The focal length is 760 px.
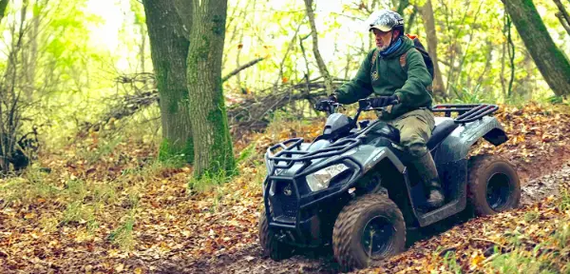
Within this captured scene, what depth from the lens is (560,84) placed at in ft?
39.0

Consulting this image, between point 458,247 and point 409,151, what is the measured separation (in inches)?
38.5

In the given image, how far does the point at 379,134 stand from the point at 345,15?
8429mm

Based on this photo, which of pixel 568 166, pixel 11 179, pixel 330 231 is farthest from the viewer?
pixel 11 179

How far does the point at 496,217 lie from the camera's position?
7004mm

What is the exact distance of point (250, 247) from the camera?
7652mm

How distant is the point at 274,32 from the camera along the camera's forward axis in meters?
18.1

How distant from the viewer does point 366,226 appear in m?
6.12

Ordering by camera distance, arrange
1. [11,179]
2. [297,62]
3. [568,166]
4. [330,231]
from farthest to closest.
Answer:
[297,62]
[11,179]
[568,166]
[330,231]

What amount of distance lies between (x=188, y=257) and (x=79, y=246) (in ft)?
4.54

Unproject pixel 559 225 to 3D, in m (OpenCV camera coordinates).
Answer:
(1.98, 0.64, 5.47)

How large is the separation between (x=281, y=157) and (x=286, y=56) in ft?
33.9

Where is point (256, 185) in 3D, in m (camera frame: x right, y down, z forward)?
(-0.38, 0.64, 9.86)

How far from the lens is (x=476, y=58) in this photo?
992 inches

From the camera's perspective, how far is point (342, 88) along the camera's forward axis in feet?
24.3

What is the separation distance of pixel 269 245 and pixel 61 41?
58.4 ft

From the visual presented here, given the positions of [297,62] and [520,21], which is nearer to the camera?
[520,21]

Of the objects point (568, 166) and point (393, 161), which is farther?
point (568, 166)

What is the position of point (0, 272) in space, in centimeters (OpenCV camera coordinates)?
(-273, 130, 727)

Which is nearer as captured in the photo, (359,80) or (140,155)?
(359,80)

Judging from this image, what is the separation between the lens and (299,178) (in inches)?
244

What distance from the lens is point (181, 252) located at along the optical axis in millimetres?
7930

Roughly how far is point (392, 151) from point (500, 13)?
16608mm
